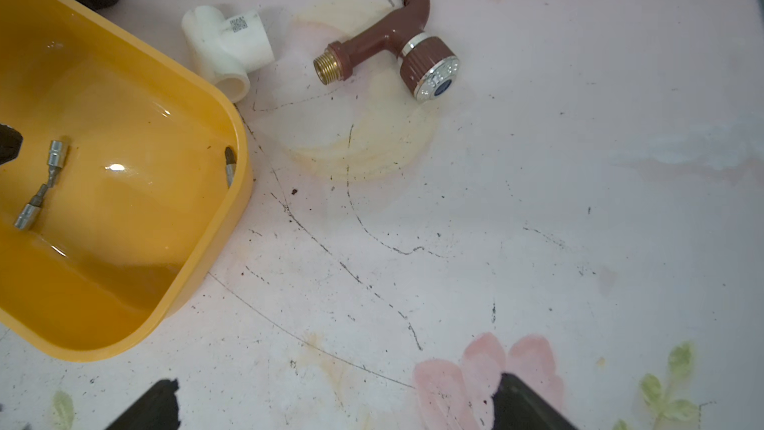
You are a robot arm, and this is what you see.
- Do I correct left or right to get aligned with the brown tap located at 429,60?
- Right
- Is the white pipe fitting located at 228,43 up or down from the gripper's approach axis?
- Up
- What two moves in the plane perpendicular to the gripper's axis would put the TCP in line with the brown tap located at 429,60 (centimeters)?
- 6.5 cm right, 6.6 cm up
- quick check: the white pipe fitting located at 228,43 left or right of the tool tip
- Left
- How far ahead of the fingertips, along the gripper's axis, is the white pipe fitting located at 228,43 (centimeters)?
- 20.0 cm
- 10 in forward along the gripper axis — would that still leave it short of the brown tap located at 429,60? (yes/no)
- No
